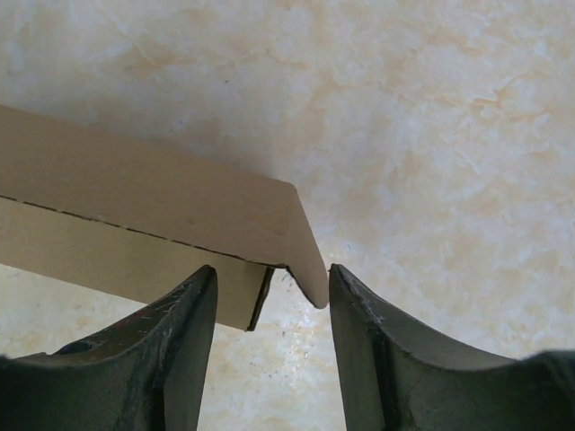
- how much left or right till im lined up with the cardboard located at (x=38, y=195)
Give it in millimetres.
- 77 mm to the left
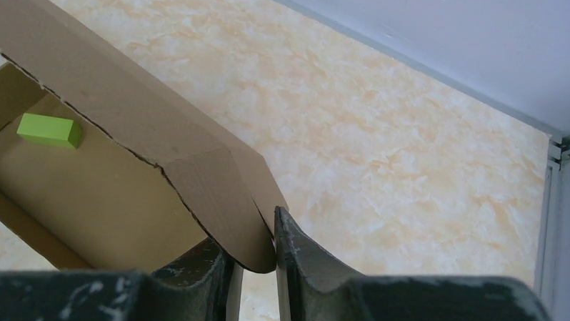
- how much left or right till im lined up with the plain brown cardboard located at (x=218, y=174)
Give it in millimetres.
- 13 mm to the left
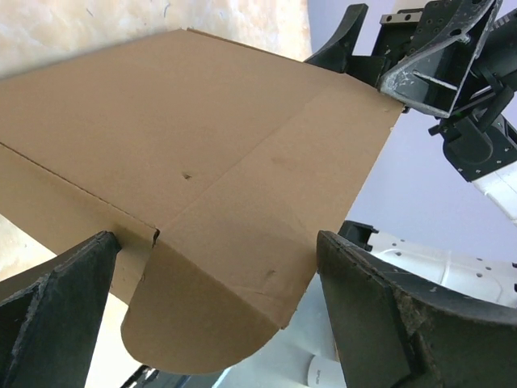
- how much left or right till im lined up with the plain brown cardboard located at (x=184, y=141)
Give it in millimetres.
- 17 mm to the left
